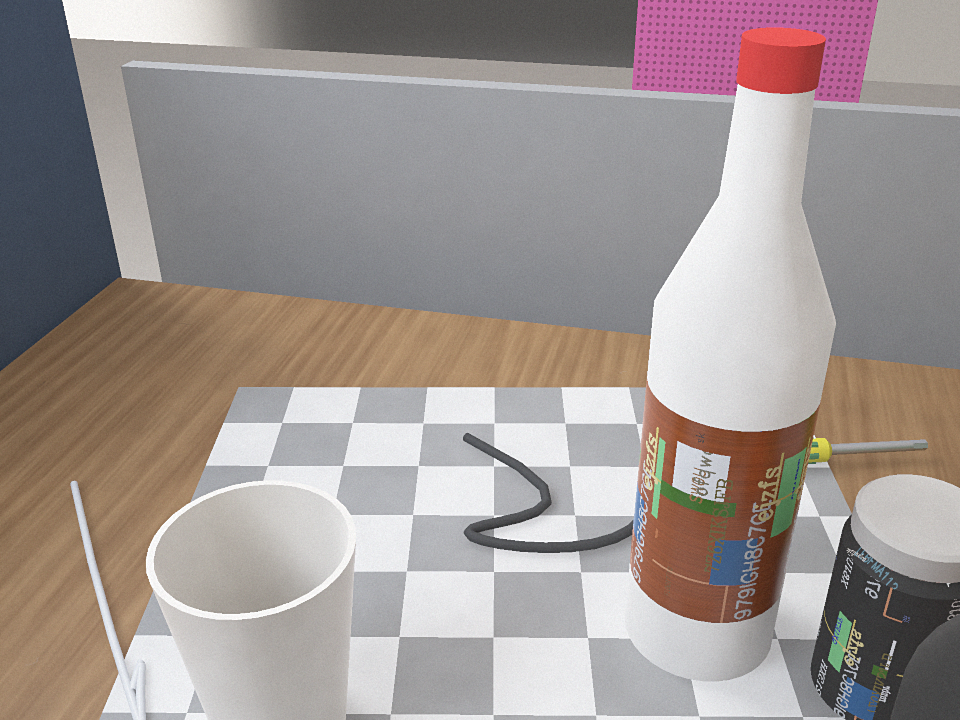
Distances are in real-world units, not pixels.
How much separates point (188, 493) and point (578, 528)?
9.59 inches

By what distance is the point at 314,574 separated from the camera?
0.458m

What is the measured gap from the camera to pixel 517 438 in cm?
66.4

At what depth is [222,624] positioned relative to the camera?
37.5 cm

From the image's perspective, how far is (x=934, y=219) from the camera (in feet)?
2.522

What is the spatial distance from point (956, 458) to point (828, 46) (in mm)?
1254

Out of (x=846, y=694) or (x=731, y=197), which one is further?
(x=846, y=694)

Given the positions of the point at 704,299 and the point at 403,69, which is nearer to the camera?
the point at 704,299

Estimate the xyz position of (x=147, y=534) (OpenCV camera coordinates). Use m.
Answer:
(-0.197, 0.103, 0.585)

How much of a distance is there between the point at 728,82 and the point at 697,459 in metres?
1.495

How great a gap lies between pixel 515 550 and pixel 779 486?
0.603 ft

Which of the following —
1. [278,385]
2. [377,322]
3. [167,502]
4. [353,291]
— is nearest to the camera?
[167,502]

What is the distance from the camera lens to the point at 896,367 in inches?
29.17

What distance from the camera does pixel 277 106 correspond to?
2.800 ft

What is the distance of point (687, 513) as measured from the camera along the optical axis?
440 millimetres

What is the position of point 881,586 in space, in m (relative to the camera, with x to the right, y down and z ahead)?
(0.169, 0.095, 0.416)

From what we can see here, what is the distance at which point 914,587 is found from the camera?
409 mm

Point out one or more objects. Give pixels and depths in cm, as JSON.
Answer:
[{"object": "cup", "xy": [255, 572], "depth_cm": 46.1}]
